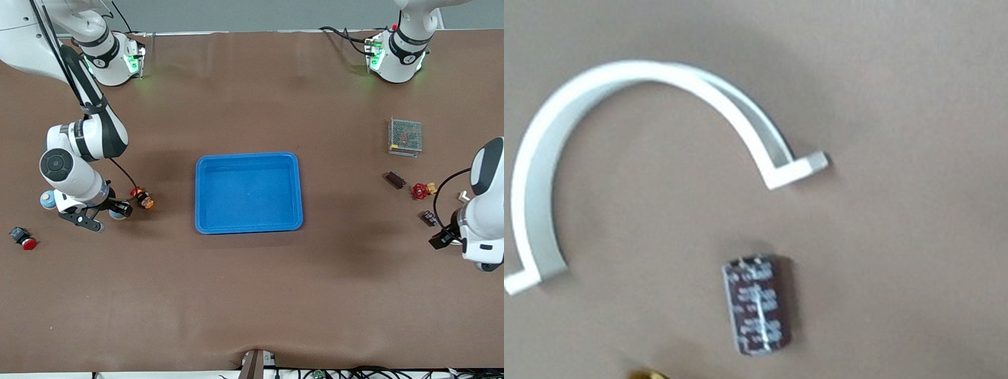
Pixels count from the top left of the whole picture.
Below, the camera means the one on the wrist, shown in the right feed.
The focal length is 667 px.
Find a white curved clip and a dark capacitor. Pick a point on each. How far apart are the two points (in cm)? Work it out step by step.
White curved clip: at (650, 74), depth ~ 34.0 cm
Dark capacitor: at (760, 306), depth ~ 33.6 cm
Gap in the image plane ~ 13.1 cm
Depth gap = 34.0 - 33.6 = 0.4 cm
Total distance = sqrt(gap in the image plane**2 + depth gap**2) = sqrt(13.1**2 + 0.4**2) = 13.1 cm
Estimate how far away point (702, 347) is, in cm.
37.7
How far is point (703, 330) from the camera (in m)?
0.375
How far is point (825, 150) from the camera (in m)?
0.344
